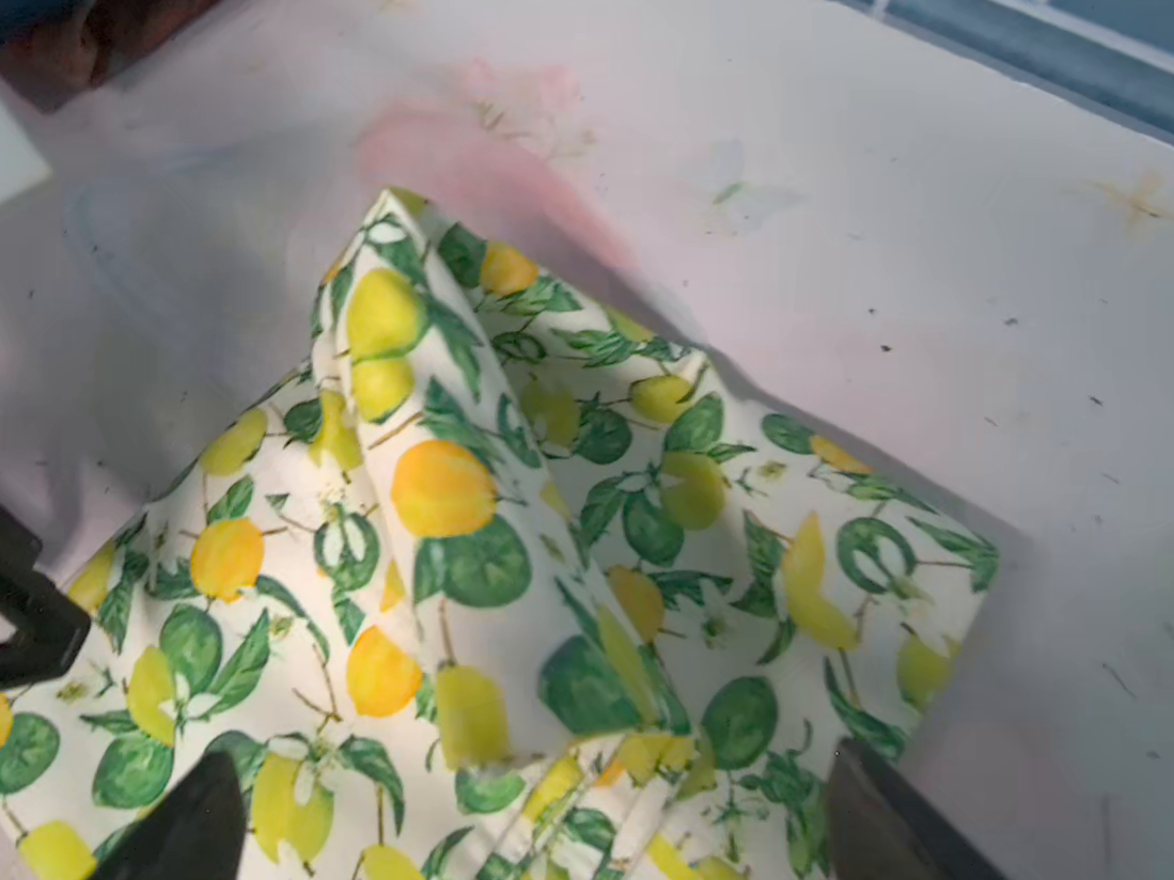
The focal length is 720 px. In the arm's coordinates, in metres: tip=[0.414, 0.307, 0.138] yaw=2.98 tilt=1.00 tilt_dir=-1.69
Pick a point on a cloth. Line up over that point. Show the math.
Cloth: at (522, 599)
Spot straight below the gripper: (542, 796)
Offset right in the image ≈ -0.001 m
Offset up in the image ≈ 0.029 m
Image right, in the arm's axes = (cos(yaw), sin(yaw)) = (cos(2.98), sin(2.98)) = (-0.987, 0.161)
Image up, in the arm's axes = (-sin(yaw), cos(yaw)) = (-0.161, -0.987)
Move = offset right * image right + offset up * image up = -0.001 * (-0.987, 0.161) + 0.029 * (-0.161, -0.987) = (-0.004, -0.029) m
Goal = tip + move = (0.414, 0.307) + (-0.004, -0.029) = (0.410, 0.278) m
Distance to move = sqrt((-0.004)^2 + (-0.029)^2) = 0.029 m
Lined up to begin with (within 0.02 m)? 0.029 >= 0.02, so no
